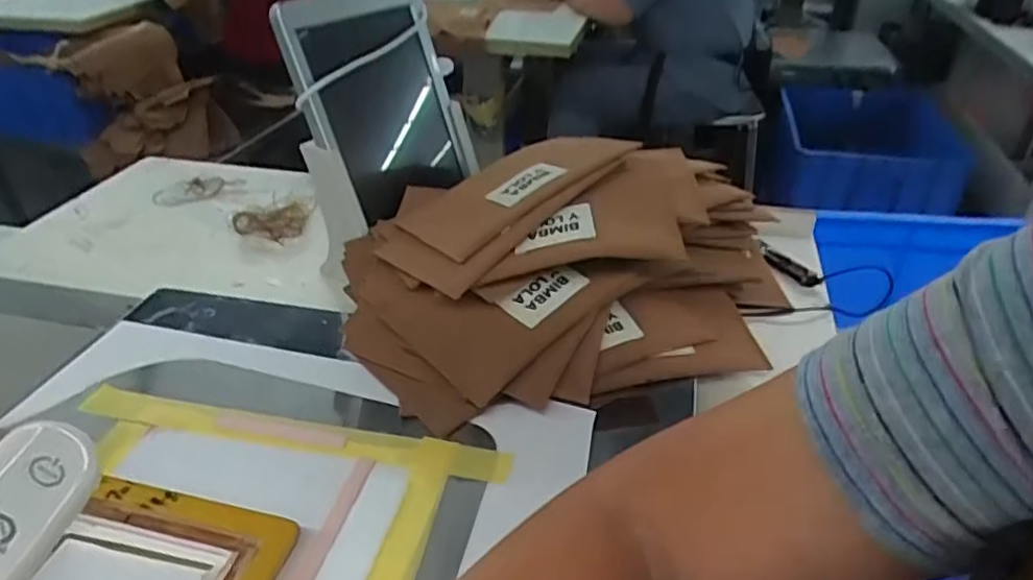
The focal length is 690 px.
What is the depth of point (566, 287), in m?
0.485
